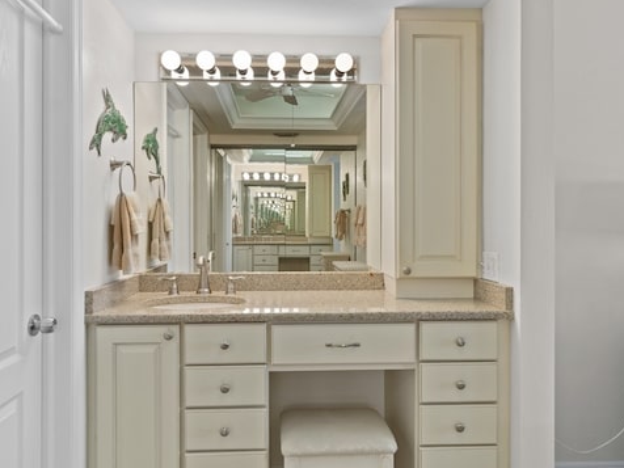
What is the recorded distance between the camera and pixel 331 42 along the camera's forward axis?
9.53ft

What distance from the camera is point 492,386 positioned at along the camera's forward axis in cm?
230

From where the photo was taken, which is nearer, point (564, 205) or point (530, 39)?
point (530, 39)

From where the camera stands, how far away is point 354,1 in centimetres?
244

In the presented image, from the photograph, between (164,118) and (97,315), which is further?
(164,118)

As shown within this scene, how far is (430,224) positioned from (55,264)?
1528 millimetres

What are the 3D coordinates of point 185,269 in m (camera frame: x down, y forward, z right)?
(0.18, 2.95, -0.64)

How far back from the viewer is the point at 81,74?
2061 millimetres

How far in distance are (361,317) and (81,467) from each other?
1.17 meters

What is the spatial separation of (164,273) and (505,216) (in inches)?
64.6

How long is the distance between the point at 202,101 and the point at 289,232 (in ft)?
2.63

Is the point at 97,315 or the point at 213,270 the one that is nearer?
the point at 97,315

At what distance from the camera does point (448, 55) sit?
8.35 feet

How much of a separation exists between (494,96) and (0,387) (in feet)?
6.83

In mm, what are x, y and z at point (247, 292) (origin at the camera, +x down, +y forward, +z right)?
(296, 2915, -326)

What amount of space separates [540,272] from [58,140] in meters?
1.81

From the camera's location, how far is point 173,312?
2.26 m

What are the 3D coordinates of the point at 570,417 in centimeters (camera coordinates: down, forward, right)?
(90, 284, 127)

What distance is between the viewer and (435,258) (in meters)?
2.58

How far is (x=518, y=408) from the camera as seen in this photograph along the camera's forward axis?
2.22m

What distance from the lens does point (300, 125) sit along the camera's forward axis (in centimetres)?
299
